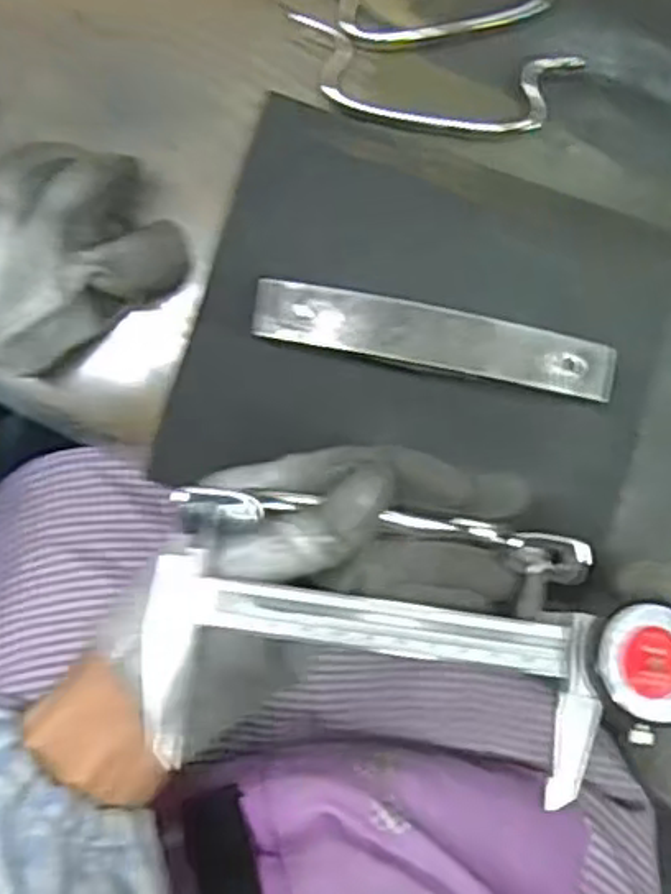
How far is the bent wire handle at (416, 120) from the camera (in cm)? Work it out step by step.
Endpoints: (287, 17), (586, 63)
True size ~ 13.5 cm
Apparent size = sqrt((586 - 287)**2 + (63 - 17)**2) = 303 px
Focal length ~ 920 px
Depth = focal length * true size / apparent size = 920 * 13.5 / 303 = 41.0 cm
